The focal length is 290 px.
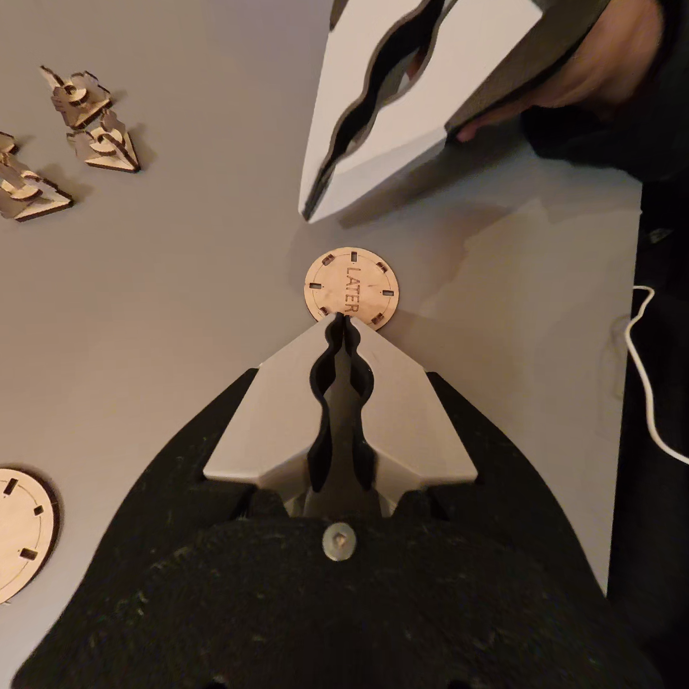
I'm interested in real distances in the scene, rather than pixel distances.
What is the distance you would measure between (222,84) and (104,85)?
71 millimetres

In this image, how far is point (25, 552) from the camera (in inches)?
4.65

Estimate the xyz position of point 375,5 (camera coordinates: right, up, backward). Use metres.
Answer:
(0.011, 0.120, -0.103)

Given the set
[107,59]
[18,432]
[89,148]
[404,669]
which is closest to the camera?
[404,669]

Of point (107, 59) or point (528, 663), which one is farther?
point (107, 59)

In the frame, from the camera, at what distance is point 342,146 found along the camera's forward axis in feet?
0.401

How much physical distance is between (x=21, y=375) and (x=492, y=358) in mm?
237

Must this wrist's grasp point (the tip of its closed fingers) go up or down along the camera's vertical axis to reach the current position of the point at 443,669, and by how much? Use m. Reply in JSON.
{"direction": "down", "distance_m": 0.057}

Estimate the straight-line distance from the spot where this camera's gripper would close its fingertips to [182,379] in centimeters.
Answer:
8.7

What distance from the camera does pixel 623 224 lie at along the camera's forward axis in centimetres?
19.3

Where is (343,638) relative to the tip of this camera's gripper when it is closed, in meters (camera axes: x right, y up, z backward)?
(0.000, -0.055, 0.113)

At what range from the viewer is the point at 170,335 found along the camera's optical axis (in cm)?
14.8

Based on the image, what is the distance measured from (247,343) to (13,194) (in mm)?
138

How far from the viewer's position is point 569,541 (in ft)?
0.177

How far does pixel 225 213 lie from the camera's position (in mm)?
168

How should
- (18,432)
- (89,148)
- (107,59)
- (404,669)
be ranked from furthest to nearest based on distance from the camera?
(107,59) → (89,148) → (18,432) → (404,669)

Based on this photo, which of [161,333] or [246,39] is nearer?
[161,333]

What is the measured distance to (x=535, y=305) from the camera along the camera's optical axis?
17.3 centimetres

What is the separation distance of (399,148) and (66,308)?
175 millimetres

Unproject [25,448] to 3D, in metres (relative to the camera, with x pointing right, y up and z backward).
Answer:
(-0.143, -0.046, -0.130)

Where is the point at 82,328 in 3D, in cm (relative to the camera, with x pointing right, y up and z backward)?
(-13.1, 0.8, -14.5)

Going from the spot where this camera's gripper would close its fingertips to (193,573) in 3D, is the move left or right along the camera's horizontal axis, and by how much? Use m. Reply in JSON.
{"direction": "left", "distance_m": 0.024}

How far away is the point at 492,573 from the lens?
0.046 m

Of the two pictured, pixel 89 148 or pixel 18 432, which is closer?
pixel 18 432

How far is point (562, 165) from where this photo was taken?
0.662ft

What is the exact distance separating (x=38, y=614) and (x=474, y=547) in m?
0.175

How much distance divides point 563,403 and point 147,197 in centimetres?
26.1
